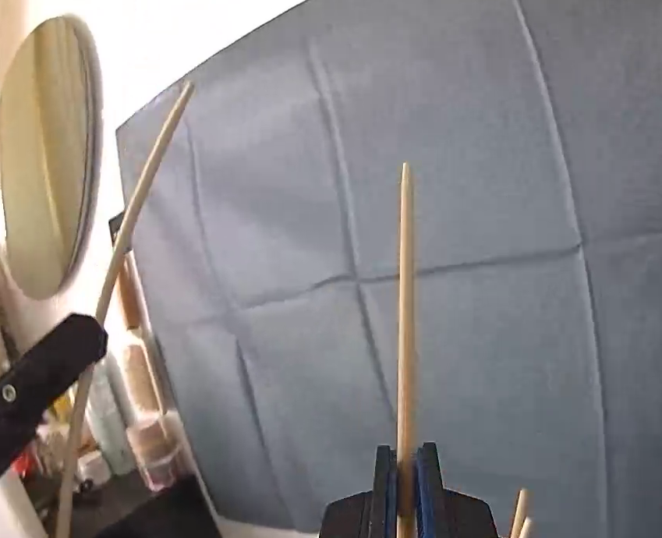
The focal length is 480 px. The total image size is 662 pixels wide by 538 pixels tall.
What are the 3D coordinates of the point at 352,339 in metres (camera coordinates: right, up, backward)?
(0.021, -0.069, -0.471)

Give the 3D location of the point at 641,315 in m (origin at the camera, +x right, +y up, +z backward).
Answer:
(0.237, -0.029, -0.314)

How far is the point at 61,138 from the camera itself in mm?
755

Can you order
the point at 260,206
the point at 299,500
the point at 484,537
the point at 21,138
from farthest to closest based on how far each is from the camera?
the point at 21,138
the point at 299,500
the point at 260,206
the point at 484,537

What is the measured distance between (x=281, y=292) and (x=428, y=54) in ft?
0.933

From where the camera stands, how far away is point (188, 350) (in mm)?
638

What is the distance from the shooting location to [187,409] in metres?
0.667

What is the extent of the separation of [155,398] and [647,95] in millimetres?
714

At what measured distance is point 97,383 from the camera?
76.2cm

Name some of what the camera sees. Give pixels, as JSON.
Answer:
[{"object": "round mirror", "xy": [45, 159]}]

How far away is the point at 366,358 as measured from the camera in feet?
1.522

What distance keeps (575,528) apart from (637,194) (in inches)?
12.17

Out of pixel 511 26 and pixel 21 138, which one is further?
pixel 21 138

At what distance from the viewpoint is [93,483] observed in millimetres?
706

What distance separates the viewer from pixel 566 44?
1.057 ft

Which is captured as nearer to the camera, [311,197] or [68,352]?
[68,352]

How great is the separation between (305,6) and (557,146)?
29.6 centimetres

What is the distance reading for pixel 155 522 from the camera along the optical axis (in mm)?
614
